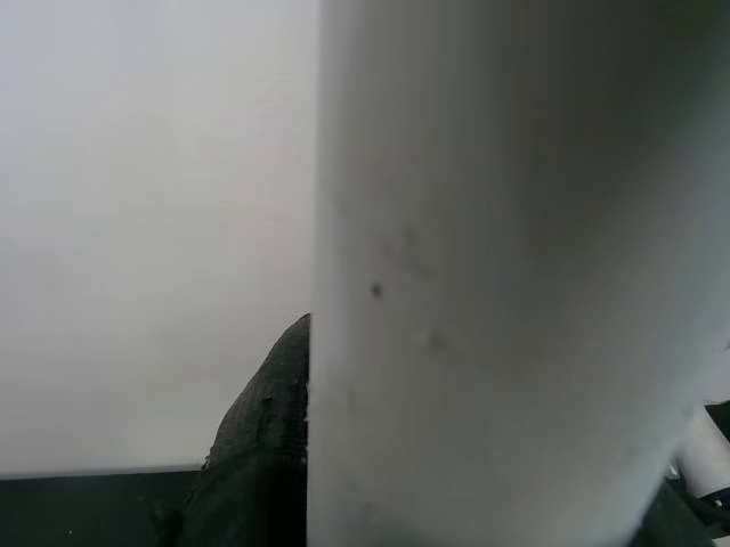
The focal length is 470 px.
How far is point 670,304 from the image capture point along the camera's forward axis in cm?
7.0

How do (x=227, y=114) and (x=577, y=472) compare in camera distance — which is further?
(x=227, y=114)

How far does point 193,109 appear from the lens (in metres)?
0.271

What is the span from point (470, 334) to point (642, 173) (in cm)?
3.1

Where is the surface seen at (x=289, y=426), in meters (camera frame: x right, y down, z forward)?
(-0.011, 0.021, 0.067)

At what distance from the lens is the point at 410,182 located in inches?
2.09

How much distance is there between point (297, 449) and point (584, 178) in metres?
0.050

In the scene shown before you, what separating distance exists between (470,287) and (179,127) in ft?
0.887

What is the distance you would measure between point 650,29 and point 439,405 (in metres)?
0.047

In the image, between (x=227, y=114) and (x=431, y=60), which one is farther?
(x=227, y=114)

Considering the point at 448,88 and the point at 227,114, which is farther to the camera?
the point at 227,114

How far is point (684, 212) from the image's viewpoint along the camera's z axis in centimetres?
6.2

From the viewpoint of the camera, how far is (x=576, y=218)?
5.3 cm

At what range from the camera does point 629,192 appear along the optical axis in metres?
0.058

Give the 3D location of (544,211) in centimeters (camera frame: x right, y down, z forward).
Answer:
(1.9, -0.7, 5.1)

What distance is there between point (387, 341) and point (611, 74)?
0.039 m

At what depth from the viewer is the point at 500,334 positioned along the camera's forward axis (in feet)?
0.176

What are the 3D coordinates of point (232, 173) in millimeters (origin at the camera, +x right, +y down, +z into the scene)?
(-84, -67, 293)

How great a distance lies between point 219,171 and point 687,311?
0.268 meters

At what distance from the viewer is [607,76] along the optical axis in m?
0.049

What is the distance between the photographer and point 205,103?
270 mm
